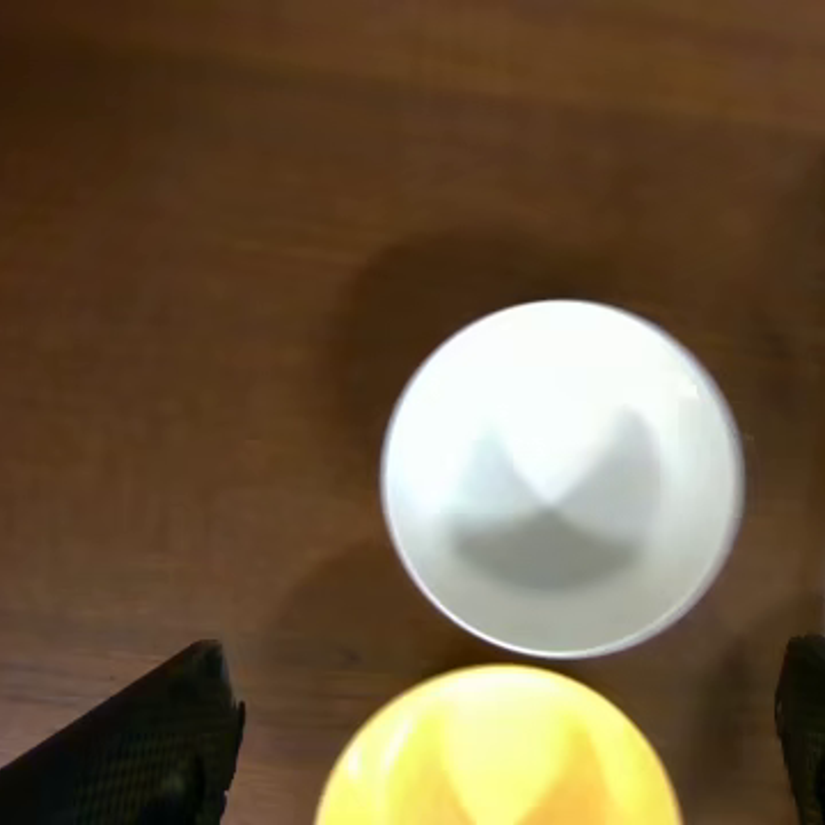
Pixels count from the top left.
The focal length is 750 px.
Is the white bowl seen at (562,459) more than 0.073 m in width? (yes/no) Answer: Yes.
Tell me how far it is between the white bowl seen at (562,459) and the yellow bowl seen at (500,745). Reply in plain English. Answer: Just about 0.113 m.
